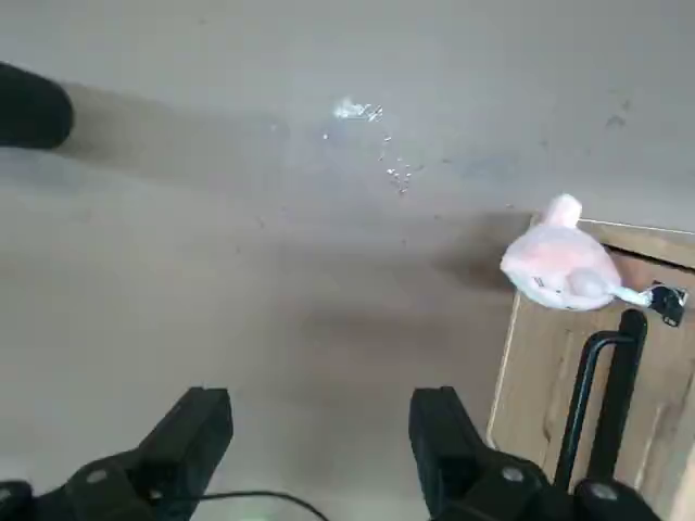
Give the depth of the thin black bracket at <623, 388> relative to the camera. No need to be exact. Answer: 33 centimetres
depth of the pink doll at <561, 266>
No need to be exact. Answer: 33 centimetres
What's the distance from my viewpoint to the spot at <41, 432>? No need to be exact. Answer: 66 centimetres
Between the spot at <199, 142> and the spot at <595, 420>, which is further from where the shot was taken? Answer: the spot at <199, 142>
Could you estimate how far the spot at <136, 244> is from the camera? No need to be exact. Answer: 59 centimetres
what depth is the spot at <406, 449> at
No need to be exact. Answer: 64 centimetres
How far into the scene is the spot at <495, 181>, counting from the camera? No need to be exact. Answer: 55 centimetres
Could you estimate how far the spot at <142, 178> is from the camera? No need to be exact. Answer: 57 centimetres
